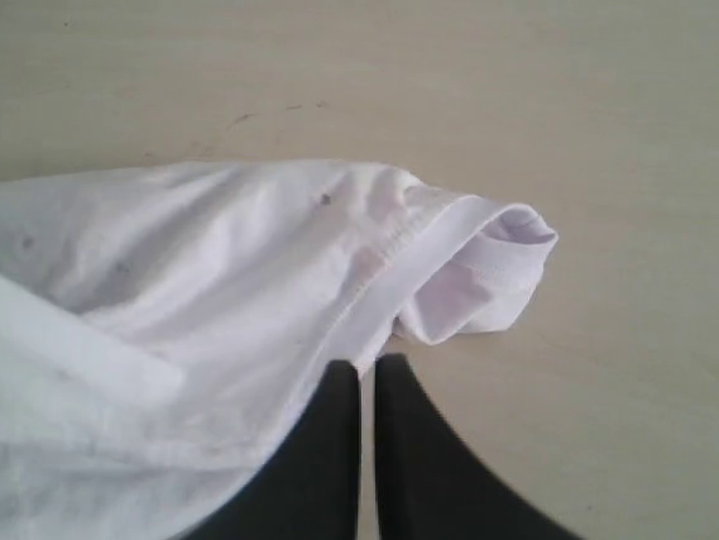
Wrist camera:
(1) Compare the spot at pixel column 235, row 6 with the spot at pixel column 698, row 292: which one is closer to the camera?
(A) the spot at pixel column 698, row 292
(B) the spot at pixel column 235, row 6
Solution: A
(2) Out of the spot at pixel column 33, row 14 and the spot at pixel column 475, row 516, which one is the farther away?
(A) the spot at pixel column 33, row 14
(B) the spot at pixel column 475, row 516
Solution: A
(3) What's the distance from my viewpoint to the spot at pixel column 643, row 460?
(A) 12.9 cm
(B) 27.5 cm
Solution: B
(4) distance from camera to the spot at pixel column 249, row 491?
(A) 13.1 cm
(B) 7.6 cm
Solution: B
